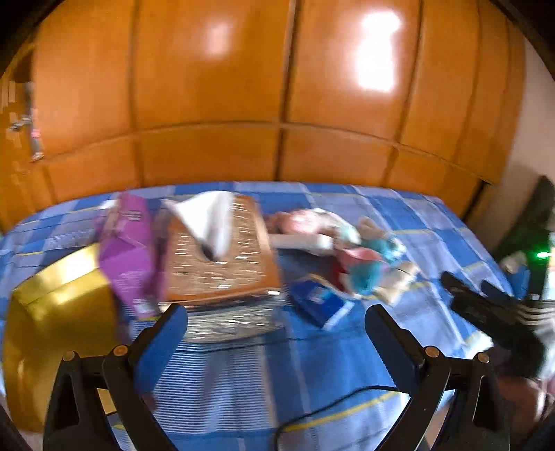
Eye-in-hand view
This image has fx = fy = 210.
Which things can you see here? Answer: Tissue box, purple box, yellow container, small colourful items, patterned cloth, brown padded panel, black cable, gripper parts
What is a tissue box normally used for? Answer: It holds tissues so they can be pulled out one at a time.
When you look at this photo, can you tell me which of the two, the blue tissue pack at [321, 305] or the ornate gold tissue box at [219, 260], is positioned farther away from the camera that took it? Answer: the blue tissue pack
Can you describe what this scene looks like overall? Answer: Several items are gathered on a patterned cloth in front of a shiny brown padded panel. They include a decorated box with a white tissue sticking out, a purple box, a yellow container and a group of small colourful packets or soft items. Dark gripper parts show along the bottom and right edges.
Give the depth of point [185, 234] relative to the camera. In centimetres, please. Answer: 22.7 centimetres
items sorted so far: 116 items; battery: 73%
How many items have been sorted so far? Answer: 116 items
